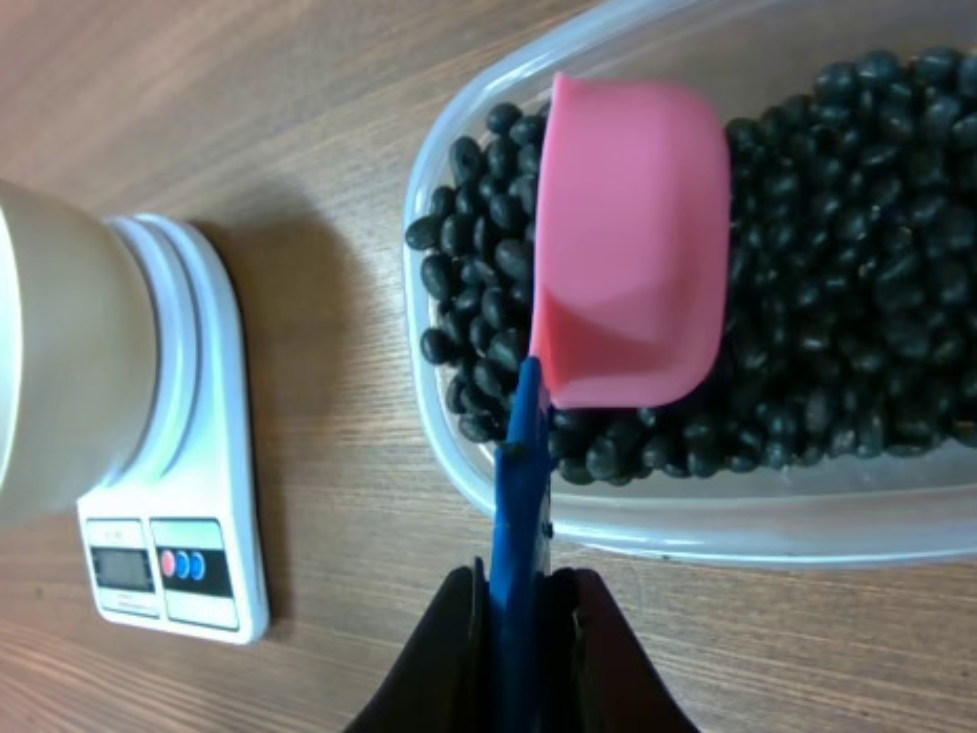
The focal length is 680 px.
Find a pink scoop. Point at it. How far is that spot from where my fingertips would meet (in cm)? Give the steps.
Where the fingertips would meet: pixel (527, 603), depth ≈ 9.5 cm
Pink scoop: pixel (631, 242), depth ≈ 12.7 cm
Forward = object depth - fingertip depth = 12.7 - 9.5 = 3.2 cm
Right of the fingertips ≈ 1.9 cm
Down from the fingertips ≈ -5.5 cm
Total distance = √(forward² + right² + down²) = √(3.2² + 1.9² + (-5.5)²) = 6.6 cm
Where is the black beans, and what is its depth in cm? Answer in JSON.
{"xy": [915, 250], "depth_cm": 15.5}
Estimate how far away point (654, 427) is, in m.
0.16
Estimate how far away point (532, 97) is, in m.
0.16
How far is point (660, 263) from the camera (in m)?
0.13
